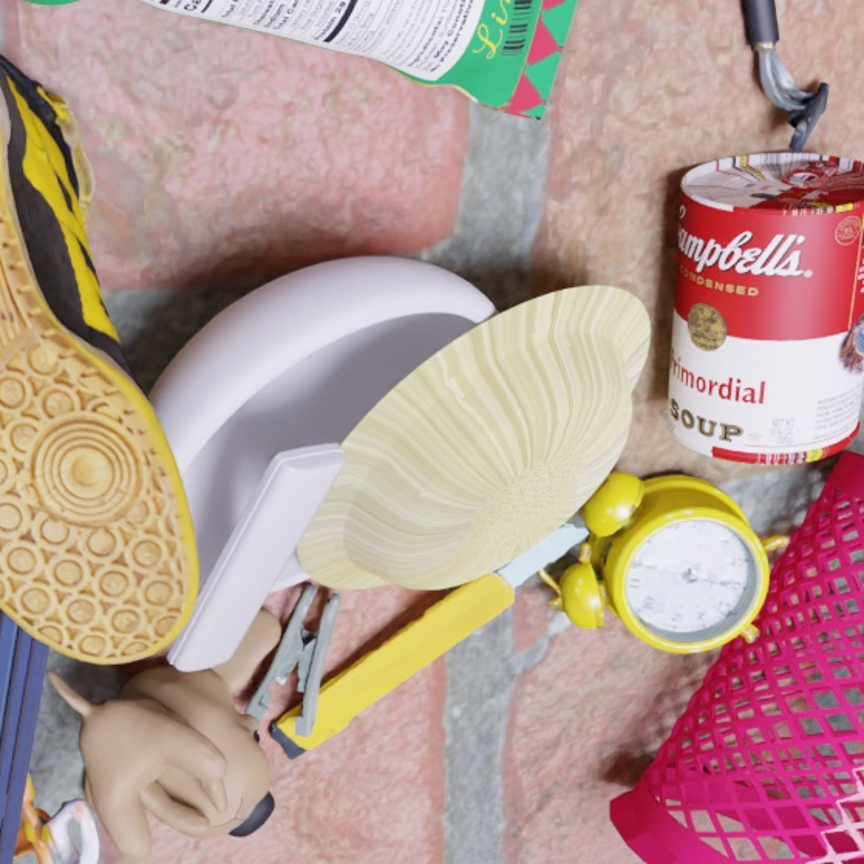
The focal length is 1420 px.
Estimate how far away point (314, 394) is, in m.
0.554
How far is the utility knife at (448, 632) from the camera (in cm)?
70.3
